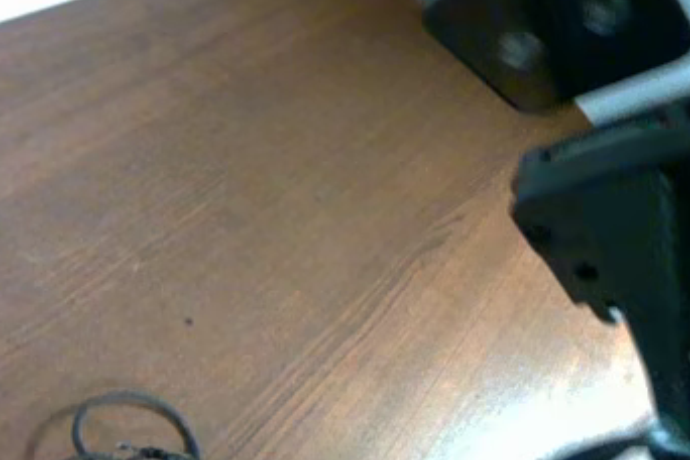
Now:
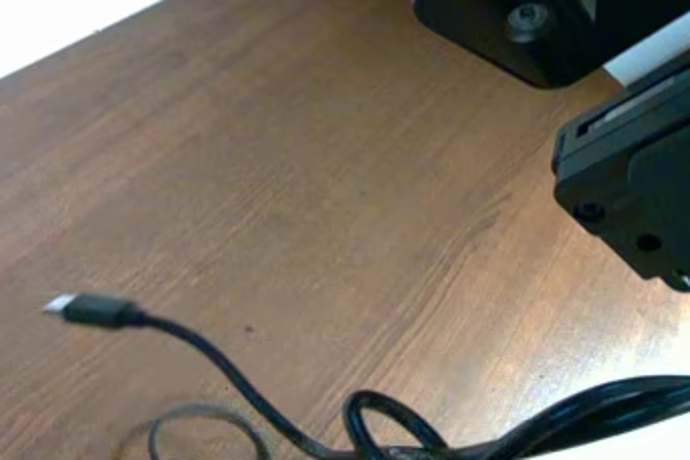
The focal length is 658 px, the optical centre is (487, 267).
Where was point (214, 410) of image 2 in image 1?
[144, 400]
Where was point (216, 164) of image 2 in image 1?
[172, 152]
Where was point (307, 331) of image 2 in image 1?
[248, 330]
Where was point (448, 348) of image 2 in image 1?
[388, 359]
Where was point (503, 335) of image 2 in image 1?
[443, 353]
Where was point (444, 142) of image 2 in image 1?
[403, 158]
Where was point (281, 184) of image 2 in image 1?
[236, 180]
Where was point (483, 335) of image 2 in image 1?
[423, 351]
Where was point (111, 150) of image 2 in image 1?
[63, 125]
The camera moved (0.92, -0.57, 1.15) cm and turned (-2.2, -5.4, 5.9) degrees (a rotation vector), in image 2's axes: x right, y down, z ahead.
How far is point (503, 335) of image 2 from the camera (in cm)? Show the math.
Same point in image 1: (443, 353)
Lens distortion: small
Corrected for the turn = (443, 353) rotated by (2.2, 5.4, -5.9) degrees = (513, 328)
Parallax in x = 513 − 503 = 10 px
Pixels from centre = 513 − 487 = 26 px
Depth = (focal length × move right − pixels from centre × move ahead) ÷ parallax = (658 × 0.92 − 26 × 1.15) ÷ 10 = (605.36 − 29.9) ÷ 10 = 575.46 ÷ 10 = 57.5 cm
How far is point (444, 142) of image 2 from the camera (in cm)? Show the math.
Same point in image 1: (403, 158)
Lens distortion: small
Corrected for the turn = (403, 158) rotated by (2.2, 5.4, -5.9) degrees = (453, 139)
Parallax in x = 453 − 444 = 9 px, too small to triangulate
Depth by eye ≈ 71.2 cm
